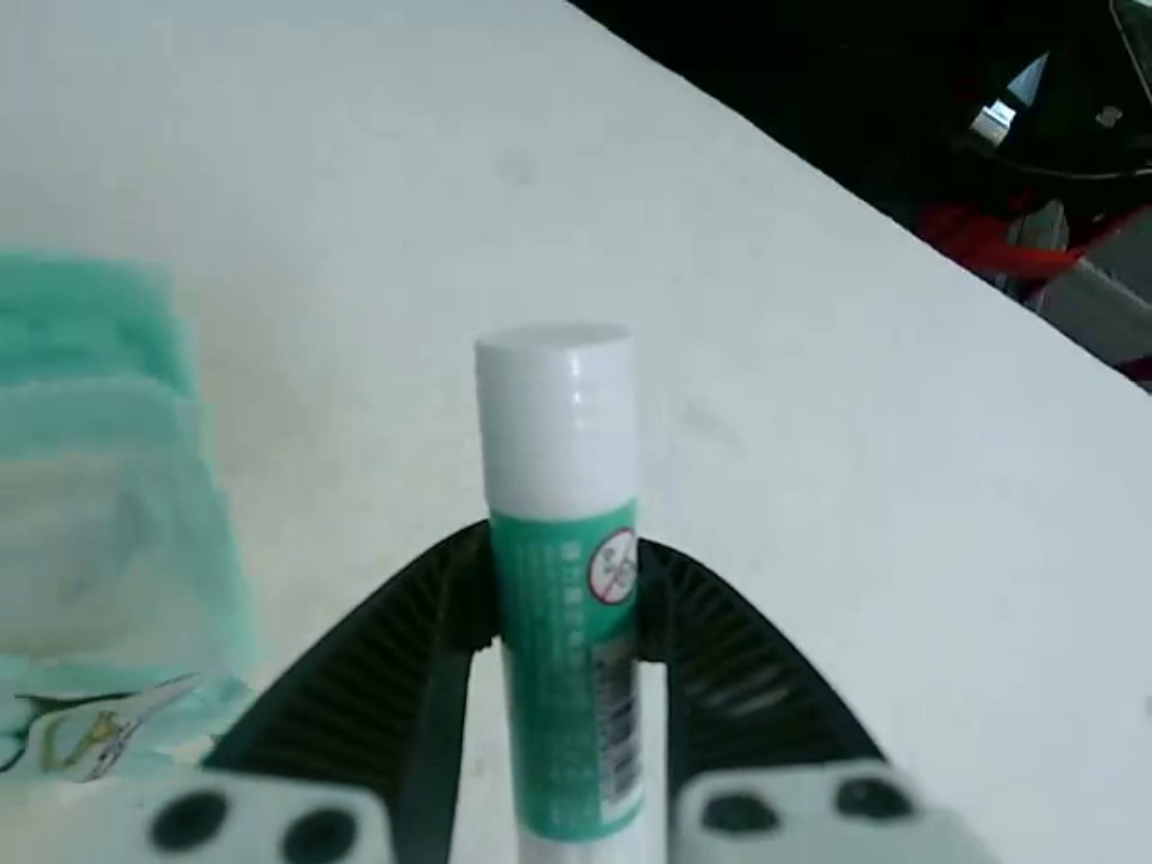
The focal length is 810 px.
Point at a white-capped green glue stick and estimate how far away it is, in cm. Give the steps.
Location: (553, 386)
Endpoints: (501, 599), (634, 592)
Span in the image = √((634 − 501)² + (599 − 592)²) = 133 px
Physical span ≈ 2.0 cm
Depth = focal length × physical span ÷ span in the image = 810 × 2.0 ÷ 133 = 12.2 cm
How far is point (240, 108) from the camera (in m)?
0.336
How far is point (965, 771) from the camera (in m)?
0.340
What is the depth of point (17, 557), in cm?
25.4
